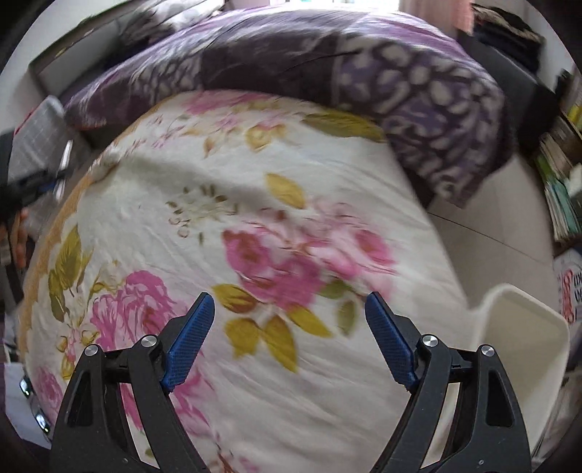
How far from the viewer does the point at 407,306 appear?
0.482 feet

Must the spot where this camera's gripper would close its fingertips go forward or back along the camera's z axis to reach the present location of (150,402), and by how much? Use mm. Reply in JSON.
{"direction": "back", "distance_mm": 83}

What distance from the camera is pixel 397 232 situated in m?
0.192

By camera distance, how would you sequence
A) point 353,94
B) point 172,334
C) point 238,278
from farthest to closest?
point 353,94 > point 238,278 > point 172,334

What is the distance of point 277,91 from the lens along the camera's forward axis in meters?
0.307

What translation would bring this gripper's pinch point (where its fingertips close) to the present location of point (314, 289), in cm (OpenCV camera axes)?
(1.6, 0.1, 3.2)

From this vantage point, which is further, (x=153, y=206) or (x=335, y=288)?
(x=153, y=206)

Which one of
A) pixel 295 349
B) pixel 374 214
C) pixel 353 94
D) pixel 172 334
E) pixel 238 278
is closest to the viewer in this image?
pixel 172 334

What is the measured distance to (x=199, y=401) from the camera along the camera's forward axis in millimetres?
128

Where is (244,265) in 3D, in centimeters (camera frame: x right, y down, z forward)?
(-3.7, 2.2, 17.6)

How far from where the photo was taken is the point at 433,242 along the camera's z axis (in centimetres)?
18.8

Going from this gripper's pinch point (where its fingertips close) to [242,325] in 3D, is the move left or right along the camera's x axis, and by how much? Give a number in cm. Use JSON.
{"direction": "left", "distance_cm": 3.7}

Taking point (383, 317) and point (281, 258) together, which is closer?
point (383, 317)

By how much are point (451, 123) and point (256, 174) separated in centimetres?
27.2

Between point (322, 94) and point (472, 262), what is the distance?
1.591ft

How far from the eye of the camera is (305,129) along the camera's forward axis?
0.792ft

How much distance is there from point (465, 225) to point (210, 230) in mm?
575

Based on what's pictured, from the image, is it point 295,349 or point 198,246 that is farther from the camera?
point 198,246

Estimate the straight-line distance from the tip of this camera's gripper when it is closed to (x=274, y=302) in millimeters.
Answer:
36

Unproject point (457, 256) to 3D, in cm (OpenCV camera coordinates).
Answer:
(38.3, 4.3, 41.4)

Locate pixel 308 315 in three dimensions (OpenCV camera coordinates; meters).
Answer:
(0.012, 0.055, 0.153)

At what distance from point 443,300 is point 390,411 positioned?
0.318ft

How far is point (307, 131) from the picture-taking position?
0.240m

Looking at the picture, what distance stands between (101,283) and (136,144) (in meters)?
0.219

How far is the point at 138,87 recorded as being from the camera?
0.381 m

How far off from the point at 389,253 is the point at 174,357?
6.79 inches

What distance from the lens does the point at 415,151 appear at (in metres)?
0.287
